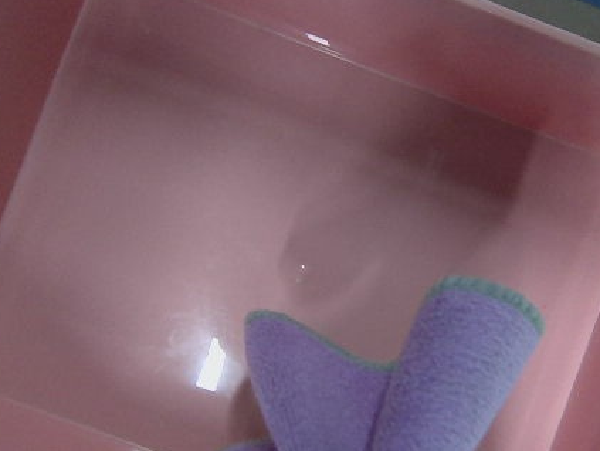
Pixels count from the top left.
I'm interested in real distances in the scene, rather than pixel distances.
how far apart the point at (78, 366) and the point at (189, 243) About 81 millimeters
I want to know how far the point at (509, 214) is from the point at (190, 186). About 161 millimeters
How far is the point at (190, 186) from me, looking through this camera? About 329 millimeters
Need depth of the point at (78, 366) from the camera. About 327 millimeters
How far does the camera sit from the point at (509, 214)? About 329 millimeters
need distance the point at (305, 265) to the point at (328, 250) About 14 millimeters
What depth would a depth sensor at the camera report for the point at (179, 70)? About 330 millimeters
